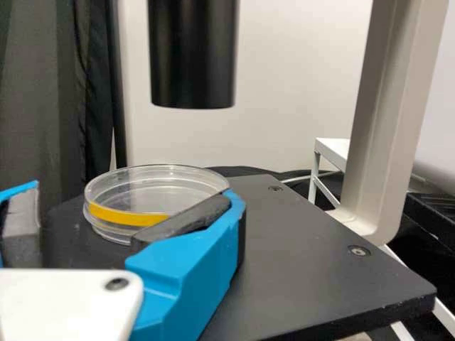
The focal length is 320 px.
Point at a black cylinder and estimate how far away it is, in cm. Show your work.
Position in the image: (193, 32)
Opposite edges: (150, 54), (235, 54)
Size in pixels = 235 - 150 = 85 px
Actual size ≈ 4.0 cm
Distance from the camera = focal length * actual size / size in pixels = 320 * 4.0 / 85 = 15.1 cm
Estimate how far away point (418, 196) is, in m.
0.341
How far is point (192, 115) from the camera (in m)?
0.907
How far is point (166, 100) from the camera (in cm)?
15.3
